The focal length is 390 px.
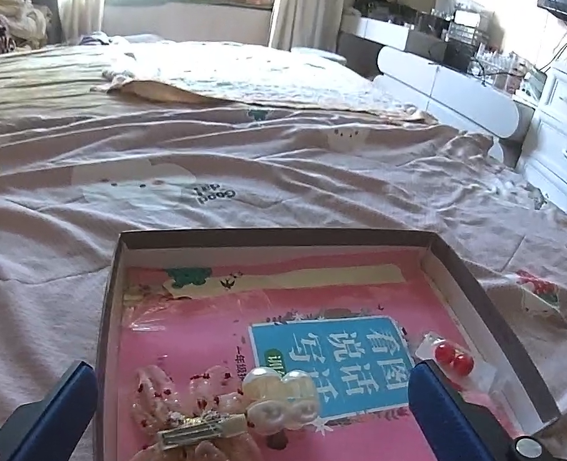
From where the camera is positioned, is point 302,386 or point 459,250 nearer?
point 302,386

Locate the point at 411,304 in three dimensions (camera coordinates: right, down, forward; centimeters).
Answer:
(11.7, 6.5, 33.3)

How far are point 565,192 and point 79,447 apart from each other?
1.56 metres

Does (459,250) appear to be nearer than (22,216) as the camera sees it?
No

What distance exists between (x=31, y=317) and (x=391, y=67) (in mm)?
2287

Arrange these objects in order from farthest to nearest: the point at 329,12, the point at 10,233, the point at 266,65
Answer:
1. the point at 329,12
2. the point at 266,65
3. the point at 10,233

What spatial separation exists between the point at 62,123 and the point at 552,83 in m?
1.62

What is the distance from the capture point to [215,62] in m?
1.15

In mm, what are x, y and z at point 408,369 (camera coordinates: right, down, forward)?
(97, 103, 268)

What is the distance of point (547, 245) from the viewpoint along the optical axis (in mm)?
468

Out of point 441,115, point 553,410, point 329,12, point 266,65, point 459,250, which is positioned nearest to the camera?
point 553,410

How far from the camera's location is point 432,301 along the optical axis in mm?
342

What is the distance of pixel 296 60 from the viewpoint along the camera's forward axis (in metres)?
1.38

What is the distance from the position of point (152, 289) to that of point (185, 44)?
142.3 centimetres

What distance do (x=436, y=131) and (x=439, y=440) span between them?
0.80 metres

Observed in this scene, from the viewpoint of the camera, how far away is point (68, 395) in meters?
0.08

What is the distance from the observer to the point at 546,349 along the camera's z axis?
305 millimetres

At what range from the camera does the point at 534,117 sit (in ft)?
4.21

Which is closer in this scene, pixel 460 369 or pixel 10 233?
pixel 460 369

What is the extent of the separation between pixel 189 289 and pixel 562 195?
4.750 ft

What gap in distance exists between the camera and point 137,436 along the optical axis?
0.18 metres

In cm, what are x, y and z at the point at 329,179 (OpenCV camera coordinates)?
(6.0, -6.8, 50.3)

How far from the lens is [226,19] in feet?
8.05
